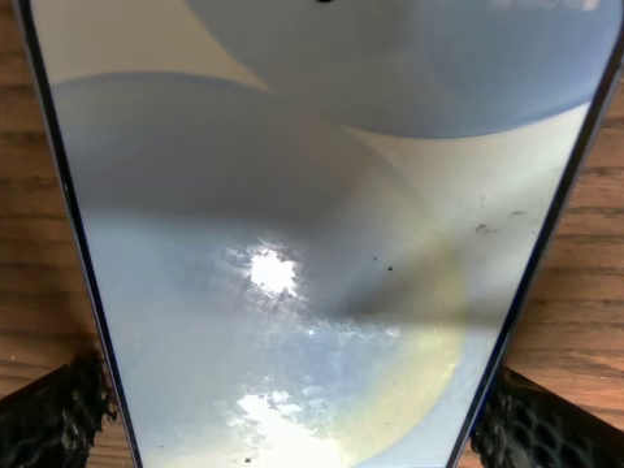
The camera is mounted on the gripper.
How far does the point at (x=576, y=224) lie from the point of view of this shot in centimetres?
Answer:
7.7 centimeters.
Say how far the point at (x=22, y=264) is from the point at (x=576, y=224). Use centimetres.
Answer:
10.2 centimeters.
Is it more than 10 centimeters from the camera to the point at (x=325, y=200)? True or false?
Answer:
False.
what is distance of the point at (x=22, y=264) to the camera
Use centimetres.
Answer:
7.7 centimeters.
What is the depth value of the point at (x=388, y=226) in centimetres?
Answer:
7.0 centimeters.
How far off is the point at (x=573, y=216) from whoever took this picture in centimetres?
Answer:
7.6 centimeters.
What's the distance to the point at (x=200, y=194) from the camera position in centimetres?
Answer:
6.6 centimeters.
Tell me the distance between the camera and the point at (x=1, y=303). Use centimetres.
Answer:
8.2 centimeters.
